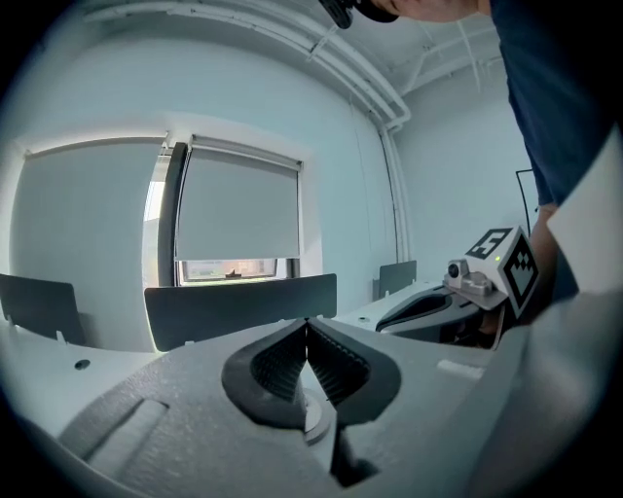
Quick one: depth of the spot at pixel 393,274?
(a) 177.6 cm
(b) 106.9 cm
(b)
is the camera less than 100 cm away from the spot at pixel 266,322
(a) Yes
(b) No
(a)
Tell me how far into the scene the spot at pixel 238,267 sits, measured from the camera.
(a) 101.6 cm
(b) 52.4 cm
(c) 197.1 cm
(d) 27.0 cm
(a)
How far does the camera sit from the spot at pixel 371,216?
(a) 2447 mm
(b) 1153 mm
(b)
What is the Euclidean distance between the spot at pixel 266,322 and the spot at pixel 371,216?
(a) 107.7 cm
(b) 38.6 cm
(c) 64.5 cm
(a)
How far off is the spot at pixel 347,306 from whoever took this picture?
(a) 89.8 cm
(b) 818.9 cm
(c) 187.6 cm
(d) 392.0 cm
(a)
